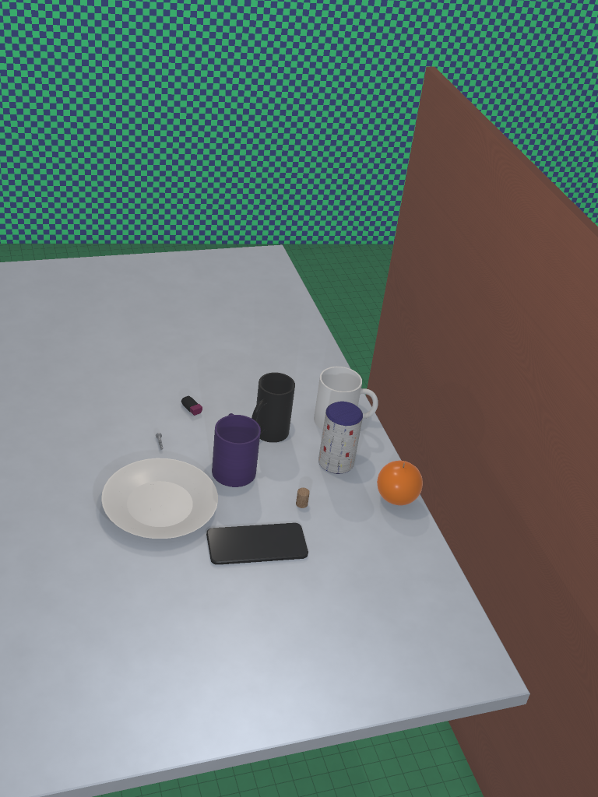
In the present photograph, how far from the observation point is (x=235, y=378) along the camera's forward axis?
6.748ft

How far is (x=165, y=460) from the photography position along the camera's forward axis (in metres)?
1.818

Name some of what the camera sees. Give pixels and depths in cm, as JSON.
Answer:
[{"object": "phone", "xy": [256, 543], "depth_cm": 169.9}, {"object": "mug", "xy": [274, 406], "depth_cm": 186.3}]

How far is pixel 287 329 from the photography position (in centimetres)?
221.1

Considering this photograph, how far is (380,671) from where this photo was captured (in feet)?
5.031

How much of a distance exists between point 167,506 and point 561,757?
0.972m

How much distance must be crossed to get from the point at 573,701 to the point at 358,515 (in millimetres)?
611

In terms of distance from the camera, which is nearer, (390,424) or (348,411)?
(348,411)

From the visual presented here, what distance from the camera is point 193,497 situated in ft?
5.815

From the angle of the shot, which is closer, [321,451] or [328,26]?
[321,451]

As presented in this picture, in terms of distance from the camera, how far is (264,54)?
12.609 ft

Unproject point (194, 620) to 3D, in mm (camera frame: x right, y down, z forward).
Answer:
(-160, 339, 1571)

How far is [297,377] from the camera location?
2082 millimetres

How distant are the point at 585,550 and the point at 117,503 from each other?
0.854m

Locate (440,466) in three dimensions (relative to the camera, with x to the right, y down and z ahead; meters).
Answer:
(0.339, 0.163, 2.474)

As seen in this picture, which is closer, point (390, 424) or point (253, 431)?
point (253, 431)

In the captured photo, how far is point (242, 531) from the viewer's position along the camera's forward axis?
171.8cm

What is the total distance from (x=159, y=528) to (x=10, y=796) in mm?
506
